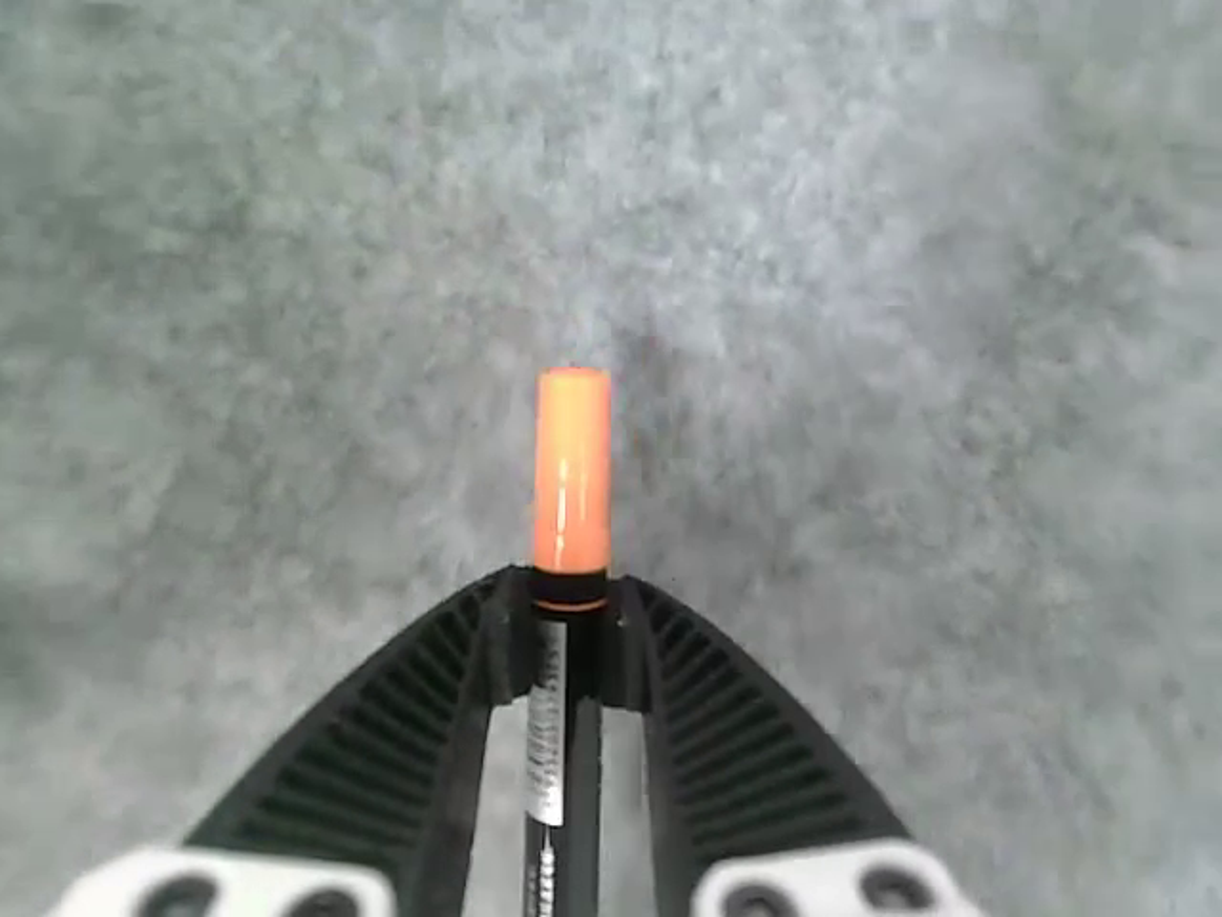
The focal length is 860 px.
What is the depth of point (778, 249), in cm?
13.4
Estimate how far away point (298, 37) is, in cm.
12.0
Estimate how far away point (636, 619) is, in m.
0.113
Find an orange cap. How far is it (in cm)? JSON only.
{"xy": [571, 469], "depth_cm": 11.2}
